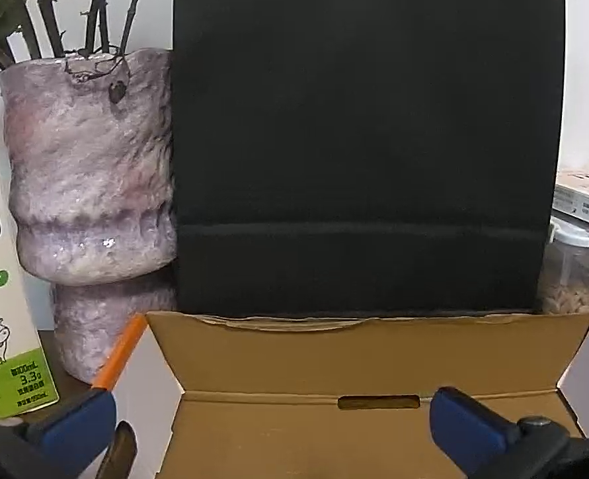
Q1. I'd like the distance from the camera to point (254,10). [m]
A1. about 0.271m

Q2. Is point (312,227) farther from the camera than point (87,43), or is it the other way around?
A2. point (312,227)

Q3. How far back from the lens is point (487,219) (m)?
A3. about 0.311m

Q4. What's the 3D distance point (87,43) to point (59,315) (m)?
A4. about 0.195m

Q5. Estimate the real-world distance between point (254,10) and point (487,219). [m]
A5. about 0.198m

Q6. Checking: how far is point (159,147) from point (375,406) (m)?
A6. about 0.227m

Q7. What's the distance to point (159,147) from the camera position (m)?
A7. about 0.303m

